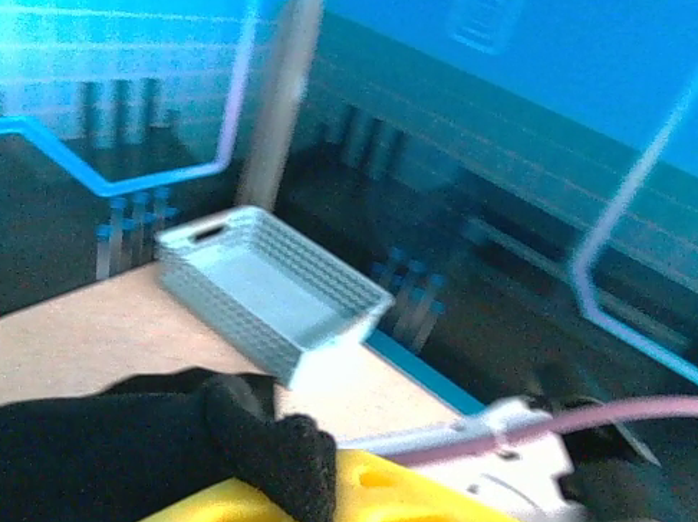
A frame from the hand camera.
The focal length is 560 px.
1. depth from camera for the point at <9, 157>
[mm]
587
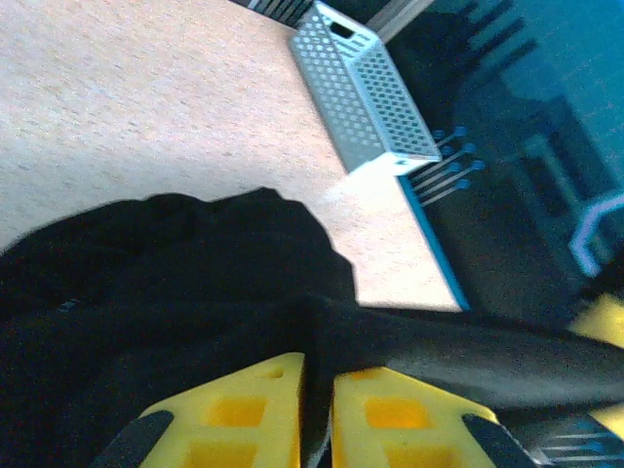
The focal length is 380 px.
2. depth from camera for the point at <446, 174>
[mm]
740
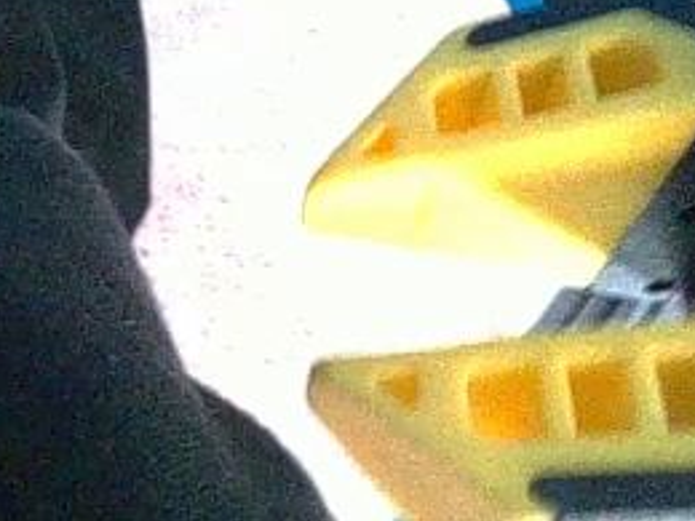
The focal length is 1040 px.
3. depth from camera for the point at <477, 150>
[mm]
167
